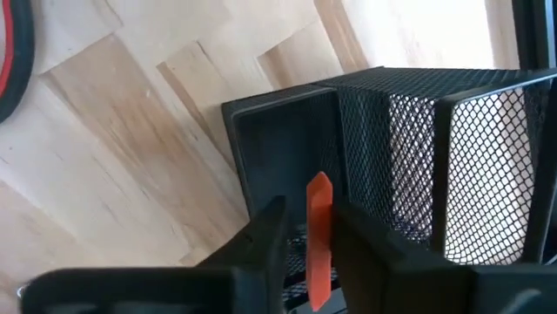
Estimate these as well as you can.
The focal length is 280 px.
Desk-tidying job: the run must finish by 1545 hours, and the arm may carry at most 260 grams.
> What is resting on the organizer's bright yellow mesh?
The mesh is black, not yellow.
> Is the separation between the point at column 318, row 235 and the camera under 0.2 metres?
Yes.
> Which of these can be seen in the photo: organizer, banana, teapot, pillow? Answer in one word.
Organizer
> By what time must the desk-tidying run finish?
The run must finish by 1545 hours.
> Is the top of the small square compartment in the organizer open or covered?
The top of the small square compartment is open.
